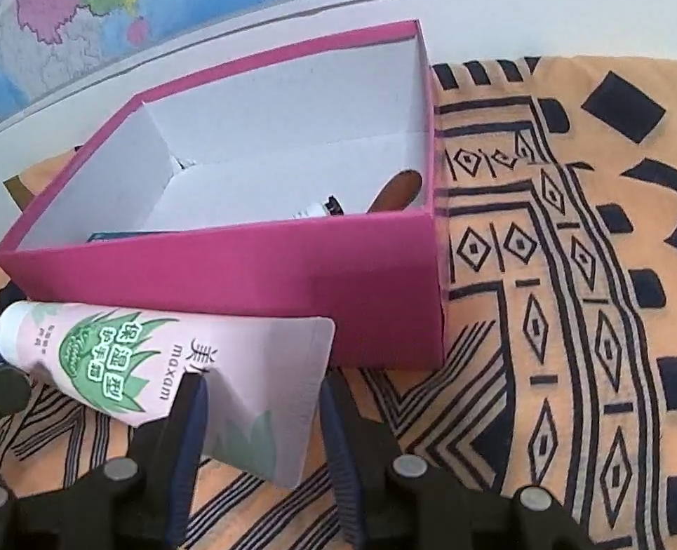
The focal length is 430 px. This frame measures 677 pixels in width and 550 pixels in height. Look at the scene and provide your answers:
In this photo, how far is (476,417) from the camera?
7.54 inches

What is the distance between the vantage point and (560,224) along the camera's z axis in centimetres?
26.6

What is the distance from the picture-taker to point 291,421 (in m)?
0.117

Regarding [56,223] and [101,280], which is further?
[56,223]

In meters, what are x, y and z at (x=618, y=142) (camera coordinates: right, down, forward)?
(0.244, -0.110, 0.299)

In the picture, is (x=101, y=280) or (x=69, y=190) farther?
(x=69, y=190)

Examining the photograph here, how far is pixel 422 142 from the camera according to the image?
0.357m

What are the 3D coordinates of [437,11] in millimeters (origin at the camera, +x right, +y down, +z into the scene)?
(97, -228, 323)

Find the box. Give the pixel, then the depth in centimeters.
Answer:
(250, 273), 18.5 centimeters

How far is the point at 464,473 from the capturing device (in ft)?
0.566

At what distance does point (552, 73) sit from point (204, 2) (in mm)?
330

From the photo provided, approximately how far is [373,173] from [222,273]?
196mm

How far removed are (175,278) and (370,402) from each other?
0.114 m

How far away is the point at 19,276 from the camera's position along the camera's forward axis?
23.8 centimetres

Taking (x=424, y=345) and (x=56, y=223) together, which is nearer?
(x=424, y=345)

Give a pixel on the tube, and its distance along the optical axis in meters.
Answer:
(165, 365), 0.125 meters

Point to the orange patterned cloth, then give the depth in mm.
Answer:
(628,330), 194 mm

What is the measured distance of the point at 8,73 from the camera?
43.7cm

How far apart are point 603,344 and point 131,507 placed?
0.223 m

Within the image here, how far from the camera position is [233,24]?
0.366 meters
